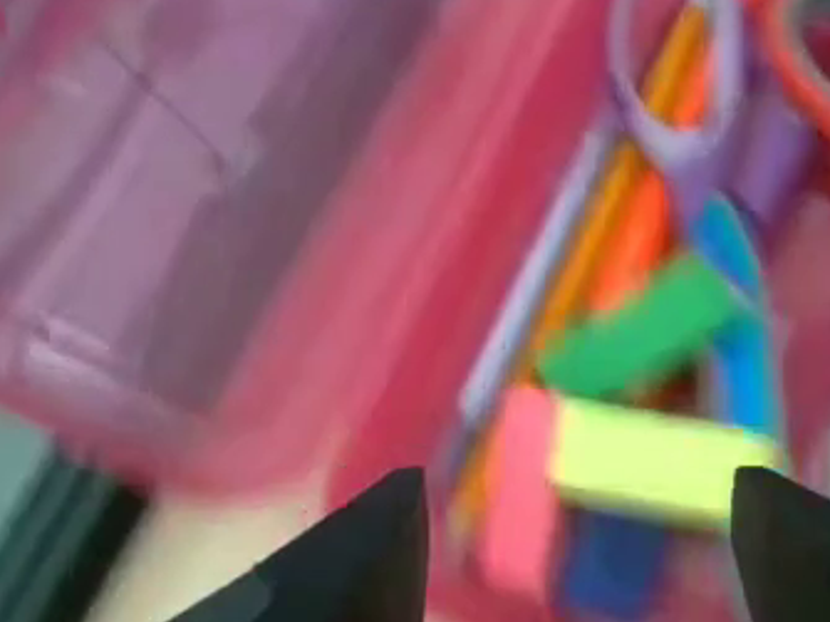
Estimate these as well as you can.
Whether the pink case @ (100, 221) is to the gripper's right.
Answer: nope
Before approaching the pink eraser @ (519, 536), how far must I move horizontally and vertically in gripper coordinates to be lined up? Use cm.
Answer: 0.9cm to the left, 4.1cm down
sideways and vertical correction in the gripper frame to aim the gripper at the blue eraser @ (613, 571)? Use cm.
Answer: 1.2cm to the right, 4.7cm down
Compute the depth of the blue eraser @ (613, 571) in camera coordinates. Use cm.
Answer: 17.7cm
